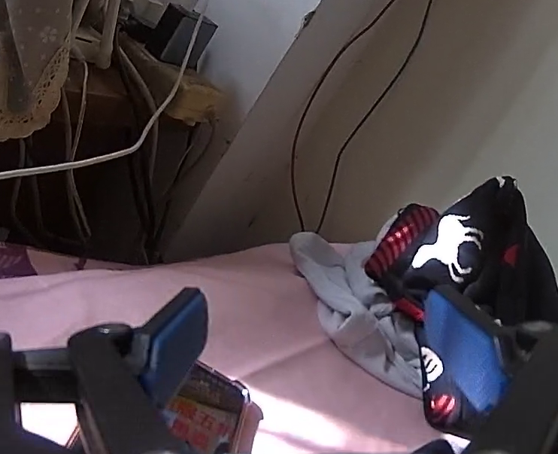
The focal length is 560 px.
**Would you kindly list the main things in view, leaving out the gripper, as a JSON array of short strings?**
["pink sheet", "grey cloth", "black fabric with white and red designs", "container with red label", "cables", "lace-edged cloth", "wall"]

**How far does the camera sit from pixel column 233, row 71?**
Roughly 57.8 cm.

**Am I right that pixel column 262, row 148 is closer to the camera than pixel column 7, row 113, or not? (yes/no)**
no

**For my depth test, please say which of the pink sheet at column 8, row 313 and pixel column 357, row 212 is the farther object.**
The farther one is pixel column 357, row 212.

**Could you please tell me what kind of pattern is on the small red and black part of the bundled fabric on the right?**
It has red and black stripes.

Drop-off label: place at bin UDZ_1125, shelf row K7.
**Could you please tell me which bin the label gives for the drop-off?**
The label gives bin UDZ_1125.

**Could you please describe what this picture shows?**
A gripper with blue pads is held over a pink sheet with a bundle of grey and black patterned fabric on the right, a container with a red label at the lower left, and cables hanging near the wall behind.

